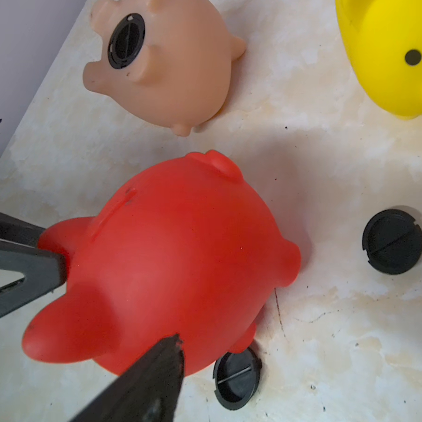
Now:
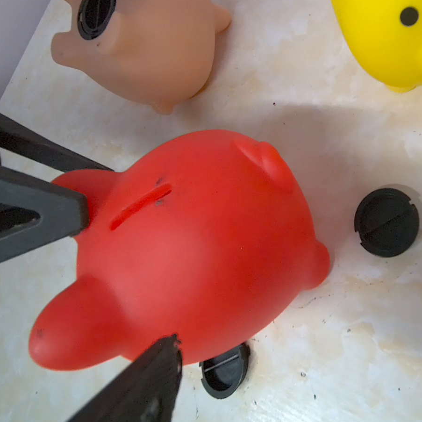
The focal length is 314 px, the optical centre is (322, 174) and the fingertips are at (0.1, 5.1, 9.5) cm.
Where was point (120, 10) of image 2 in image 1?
[148, 43]
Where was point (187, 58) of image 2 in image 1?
[205, 85]
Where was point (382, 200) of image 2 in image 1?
[388, 221]
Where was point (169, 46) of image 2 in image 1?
[191, 74]
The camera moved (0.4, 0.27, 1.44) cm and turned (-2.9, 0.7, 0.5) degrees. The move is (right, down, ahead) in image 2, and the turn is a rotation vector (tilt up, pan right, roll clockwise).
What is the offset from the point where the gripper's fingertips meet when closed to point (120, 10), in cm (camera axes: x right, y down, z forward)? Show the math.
Same point in image 1: (148, 43)
Lens distortion: small
Corrected for the turn = (148, 43) rotated by (2.9, -0.7, -0.5) degrees = (138, 25)
Parallax in x = 138 - 120 = 18 px
Pixels from centre = 138 - 322 = -184 px
Depth = (focal length * move right - pixels from centre * move ahead) / parallax = (314 * 0.4 - (-184) * 1.44) / 18 = (125.6 - (-264.96)) / 18 = 390.56 / 18 = 21.7 cm
Right of the camera ~ -13.9 cm
Down from the camera ~ -10.5 cm
From the fingertips = (right, down, depth) - fingertips = (-13.9, -10.5, 21.7) - (0.1, 5.1, 9.5) = (-14.0, -15.6, 12.2) cm
Between the fingers? no
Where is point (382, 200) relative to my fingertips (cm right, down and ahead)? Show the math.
Same point in image 1: (388, 221)
Lens distortion: small
Corrected for the turn = (388, 221) rotated by (2.9, -0.7, -0.5) degrees = (384, 204)
Parallax in y = 204 - 200 = 4 px, too small to triangulate
Estimated depth ~ 19.0 cm
Right of the camera = (x - centre x) * depth / focal length = (382 - 322) * 19.0 / 314 = 3.6 cm
Down from the camera = (y - centre y) * depth / focal length = (200 - 174) * 19.0 / 314 = 1.6 cm
From the fingertips = (right, down, depth) - fingertips = (3.6, 1.6, 19.0) - (0.1, 5.1, 9.5) = (3.5, -3.5, 9.5) cm
Between the fingers? no
